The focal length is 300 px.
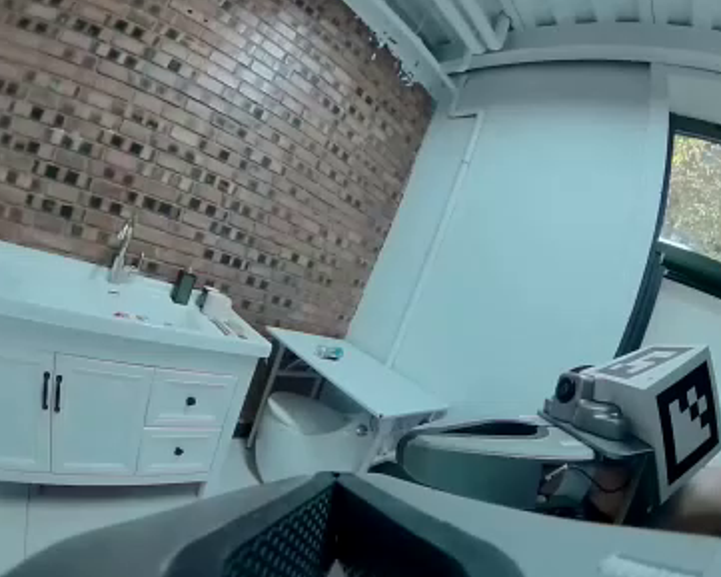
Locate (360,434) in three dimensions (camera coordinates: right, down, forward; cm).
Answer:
(0.6, 59.1, 113.2)

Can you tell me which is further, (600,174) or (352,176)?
(352,176)

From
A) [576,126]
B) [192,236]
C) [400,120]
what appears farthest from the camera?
[400,120]

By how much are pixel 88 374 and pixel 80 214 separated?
2.114 ft

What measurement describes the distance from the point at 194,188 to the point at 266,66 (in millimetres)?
656

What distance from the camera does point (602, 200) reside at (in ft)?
3.930

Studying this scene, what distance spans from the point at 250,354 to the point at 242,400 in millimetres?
210

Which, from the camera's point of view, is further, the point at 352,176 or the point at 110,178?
the point at 352,176

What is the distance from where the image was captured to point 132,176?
38.70 inches

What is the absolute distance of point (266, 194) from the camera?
139.2cm

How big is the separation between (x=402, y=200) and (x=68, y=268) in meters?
1.824

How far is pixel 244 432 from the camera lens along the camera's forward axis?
5.134ft

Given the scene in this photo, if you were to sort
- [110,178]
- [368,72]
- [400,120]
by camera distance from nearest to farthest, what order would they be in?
[110,178] → [368,72] → [400,120]

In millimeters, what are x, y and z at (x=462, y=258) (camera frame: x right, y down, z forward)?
(543, -166, 1594)

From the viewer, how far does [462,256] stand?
159.8 centimetres

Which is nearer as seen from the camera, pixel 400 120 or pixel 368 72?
pixel 368 72

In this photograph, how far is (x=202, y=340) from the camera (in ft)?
2.762

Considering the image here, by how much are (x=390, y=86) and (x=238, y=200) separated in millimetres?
1173

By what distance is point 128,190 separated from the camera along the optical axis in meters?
0.985

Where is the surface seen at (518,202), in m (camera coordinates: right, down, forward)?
(0.808, -0.455, 1.473)

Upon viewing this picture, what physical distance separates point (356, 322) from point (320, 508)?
6.152ft

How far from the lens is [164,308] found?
106.8cm

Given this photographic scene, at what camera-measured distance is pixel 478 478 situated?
134 millimetres
